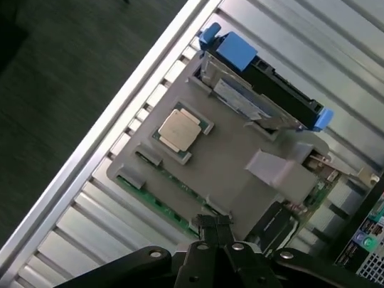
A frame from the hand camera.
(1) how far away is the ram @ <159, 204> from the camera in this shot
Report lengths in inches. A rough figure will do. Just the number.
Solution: 14
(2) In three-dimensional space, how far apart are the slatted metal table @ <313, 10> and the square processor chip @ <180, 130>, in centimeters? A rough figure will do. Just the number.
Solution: 24
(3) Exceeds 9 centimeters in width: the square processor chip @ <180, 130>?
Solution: No
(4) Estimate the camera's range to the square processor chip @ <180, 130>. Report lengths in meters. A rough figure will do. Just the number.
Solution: 0.35
